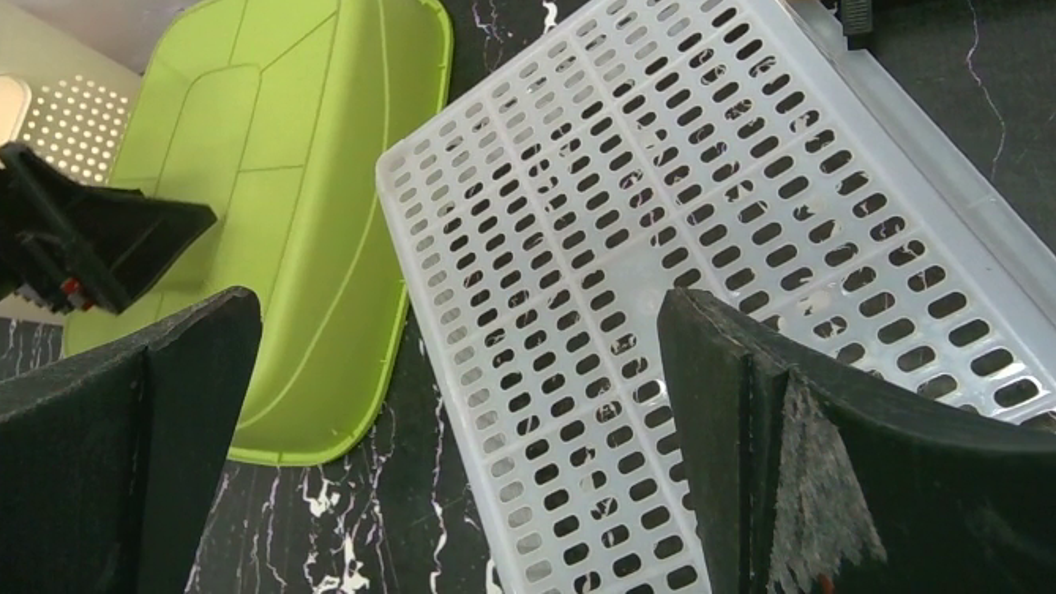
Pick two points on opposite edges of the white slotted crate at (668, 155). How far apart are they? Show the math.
Actual size ≈ 25.0 cm
Edges: (430, 356), (968, 166)
Size in pixels = √((968 − 430)² + (356 − 166)²) = 571 px
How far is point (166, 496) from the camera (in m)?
0.104
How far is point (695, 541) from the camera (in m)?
0.218
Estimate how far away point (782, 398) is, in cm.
9.1
